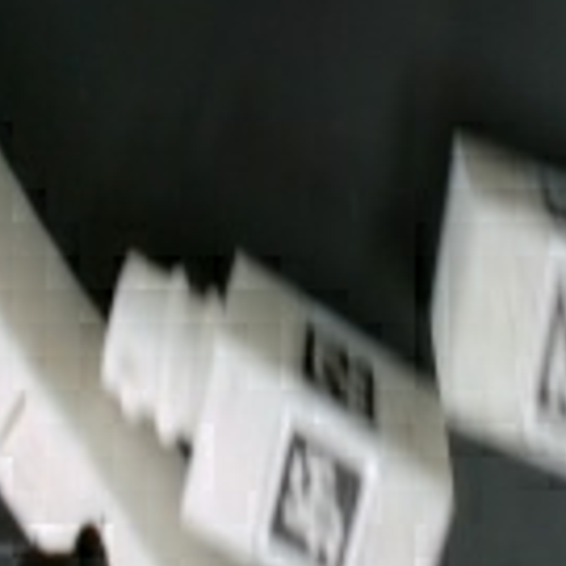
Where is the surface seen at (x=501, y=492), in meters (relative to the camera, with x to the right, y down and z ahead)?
(0.065, 0.035, 0.193)

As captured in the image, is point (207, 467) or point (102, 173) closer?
point (207, 467)

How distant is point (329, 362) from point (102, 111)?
0.07 meters

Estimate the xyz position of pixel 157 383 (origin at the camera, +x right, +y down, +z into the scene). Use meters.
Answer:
(-0.031, 0.014, 0.171)

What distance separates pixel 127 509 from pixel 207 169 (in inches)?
2.11

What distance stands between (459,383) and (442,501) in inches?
0.72

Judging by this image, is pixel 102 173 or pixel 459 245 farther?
pixel 102 173

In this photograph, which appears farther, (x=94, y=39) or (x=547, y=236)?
(x=94, y=39)

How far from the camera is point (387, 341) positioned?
188 mm

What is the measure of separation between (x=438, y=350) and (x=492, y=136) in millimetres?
36

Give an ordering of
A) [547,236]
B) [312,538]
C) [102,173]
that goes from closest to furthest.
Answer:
[547,236], [312,538], [102,173]

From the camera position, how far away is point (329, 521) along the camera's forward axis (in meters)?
0.17

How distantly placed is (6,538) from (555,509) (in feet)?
0.54

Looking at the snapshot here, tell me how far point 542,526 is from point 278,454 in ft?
0.28

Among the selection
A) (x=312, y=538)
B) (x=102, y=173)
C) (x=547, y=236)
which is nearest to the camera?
(x=547, y=236)

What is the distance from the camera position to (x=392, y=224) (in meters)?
0.18

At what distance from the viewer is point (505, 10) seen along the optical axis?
0.17 metres

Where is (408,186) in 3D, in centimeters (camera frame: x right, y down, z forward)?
(3.4, -1.5, 17.8)

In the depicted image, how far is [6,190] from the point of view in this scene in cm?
18.4

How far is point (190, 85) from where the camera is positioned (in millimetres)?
180

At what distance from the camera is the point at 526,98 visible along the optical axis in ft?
0.56

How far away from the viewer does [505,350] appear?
0.15m

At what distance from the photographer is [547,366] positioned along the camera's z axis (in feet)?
0.50
